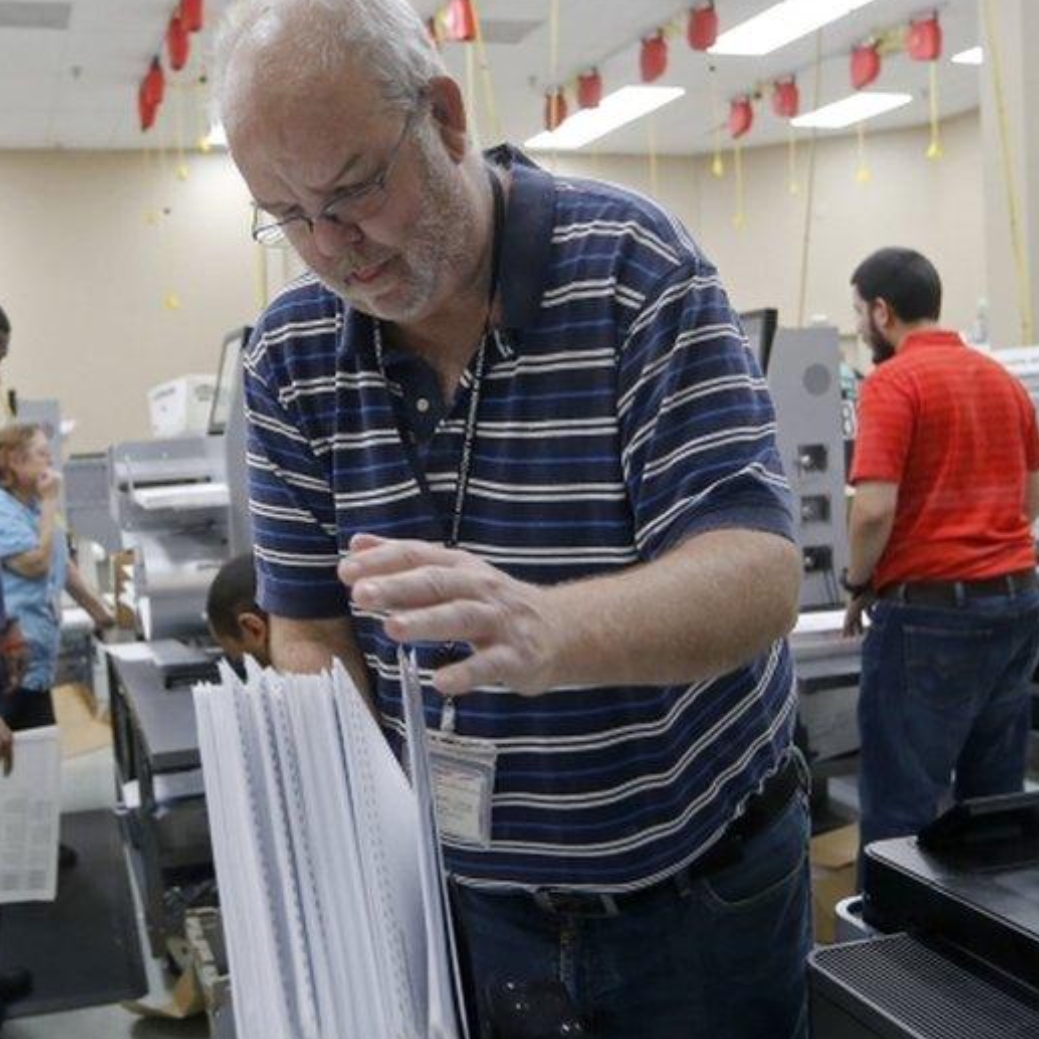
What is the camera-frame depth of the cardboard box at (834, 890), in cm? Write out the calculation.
Opposite edges: (830, 830), (830, 942)
True size across the view: about 24.8 cm
Size in the image = 942 - 830 = 112 px
Focal length: about 1260 px
Depth = focal length * true size / size in the image = 1260 * 24.8 / 112 = 279.0 cm
